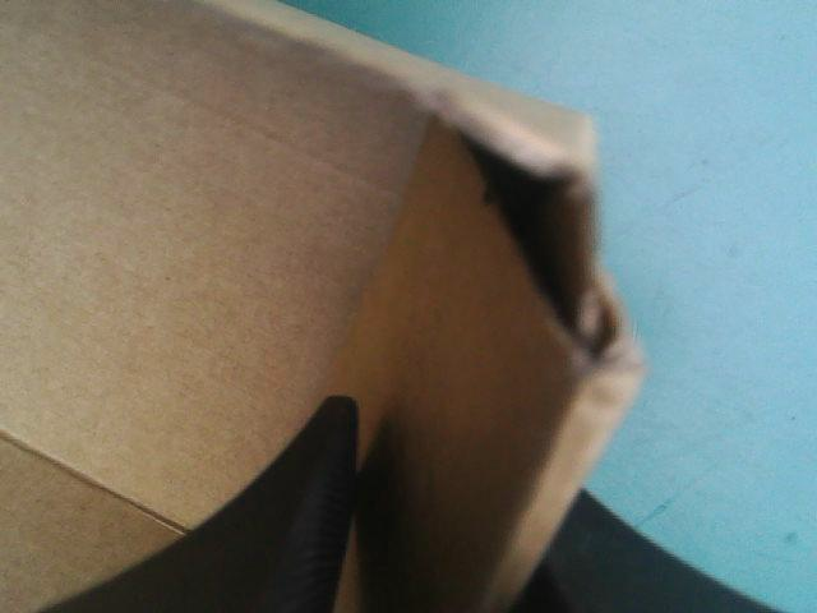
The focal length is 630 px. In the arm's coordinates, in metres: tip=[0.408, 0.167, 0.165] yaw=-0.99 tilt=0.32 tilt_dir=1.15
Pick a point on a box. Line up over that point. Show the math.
Box: at (268, 211)
Spot straight below the gripper: (449, 365)
Error right in the image: about -0.055 m
Error up in the image: about 0.043 m
Image right, in the arm's axes = (cos(yaw), sin(yaw)) = (cos(-0.99), sin(-0.99)) = (0.549, -0.836)
Image up, in the arm's axes = (-sin(yaw), cos(yaw)) = (0.836, 0.549)
Move = error right * image right + error up * image up = -0.055 * (0.549, -0.836) + 0.043 * (0.836, 0.549) = (0.006, 0.070) m
Goal = tip + move = (0.408, 0.167) + (0.006, 0.070) = (0.414, 0.237) m
Distance to move = sqrt(0.006^2 + 0.070^2) = 0.070 m
Already lined up (within 0.02 m)? 0.070 >= 0.02, so no
